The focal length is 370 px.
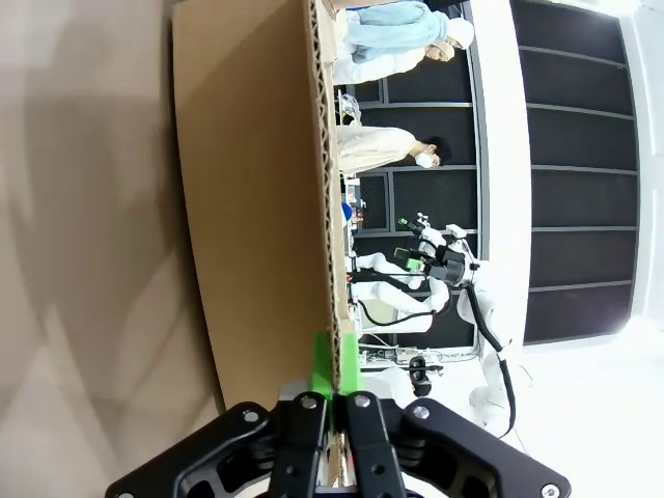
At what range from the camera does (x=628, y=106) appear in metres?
4.267

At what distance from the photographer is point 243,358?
244 millimetres

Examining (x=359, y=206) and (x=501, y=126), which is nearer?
(x=501, y=126)

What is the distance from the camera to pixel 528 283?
4.942m

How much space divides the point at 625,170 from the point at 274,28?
21.069ft

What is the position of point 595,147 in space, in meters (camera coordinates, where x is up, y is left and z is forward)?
(1.787, -3.801, 4.477)

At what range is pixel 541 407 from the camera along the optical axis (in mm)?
4028

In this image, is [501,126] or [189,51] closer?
[189,51]

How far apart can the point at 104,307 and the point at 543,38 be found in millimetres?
5991

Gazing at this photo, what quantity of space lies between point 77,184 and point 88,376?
0.094m

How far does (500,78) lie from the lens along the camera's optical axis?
13.832 ft

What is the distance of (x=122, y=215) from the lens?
0.606 ft

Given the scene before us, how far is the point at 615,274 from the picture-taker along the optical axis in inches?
195.02

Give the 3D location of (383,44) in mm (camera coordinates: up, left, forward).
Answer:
(1239, -243, 1813)

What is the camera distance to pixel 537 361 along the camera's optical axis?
498.0 cm

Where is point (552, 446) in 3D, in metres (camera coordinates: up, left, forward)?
(-1.980, -2.361, 3.364)

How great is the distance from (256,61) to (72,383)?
7.55 inches

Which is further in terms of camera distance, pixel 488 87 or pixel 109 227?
pixel 488 87

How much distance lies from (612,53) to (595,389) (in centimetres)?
509.4

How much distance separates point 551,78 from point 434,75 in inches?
68.75

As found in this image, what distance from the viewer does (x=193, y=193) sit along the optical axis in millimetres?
214
